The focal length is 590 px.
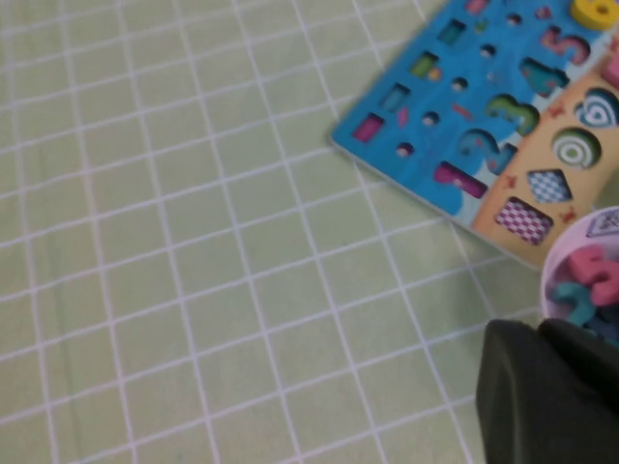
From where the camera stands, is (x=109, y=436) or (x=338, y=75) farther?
(x=338, y=75)

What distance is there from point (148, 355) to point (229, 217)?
110 millimetres

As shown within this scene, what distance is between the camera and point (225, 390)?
0.378 meters

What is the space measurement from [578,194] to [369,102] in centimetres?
16.3

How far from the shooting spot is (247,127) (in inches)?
17.92

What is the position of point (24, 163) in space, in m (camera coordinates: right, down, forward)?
(-0.220, -0.057, 0.455)

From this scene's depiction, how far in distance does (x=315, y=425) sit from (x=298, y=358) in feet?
0.142

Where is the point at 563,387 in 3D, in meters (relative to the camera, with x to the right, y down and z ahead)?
(0.036, 0.021, 0.084)

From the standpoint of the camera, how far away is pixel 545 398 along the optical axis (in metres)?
0.080

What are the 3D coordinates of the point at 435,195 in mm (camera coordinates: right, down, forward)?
(88, -30, 415)

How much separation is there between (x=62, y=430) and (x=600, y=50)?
0.468 metres

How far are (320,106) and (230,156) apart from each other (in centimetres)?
8.0

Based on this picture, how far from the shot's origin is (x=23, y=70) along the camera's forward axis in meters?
0.494

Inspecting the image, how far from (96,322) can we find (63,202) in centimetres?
10.0

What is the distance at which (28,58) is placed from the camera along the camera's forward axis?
0.498 m

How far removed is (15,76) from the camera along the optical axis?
491 mm

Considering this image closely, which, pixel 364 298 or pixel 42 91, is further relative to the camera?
pixel 42 91

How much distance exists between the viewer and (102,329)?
1.308 feet

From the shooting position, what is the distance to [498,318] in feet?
1.254

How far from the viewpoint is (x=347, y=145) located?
0.436 metres
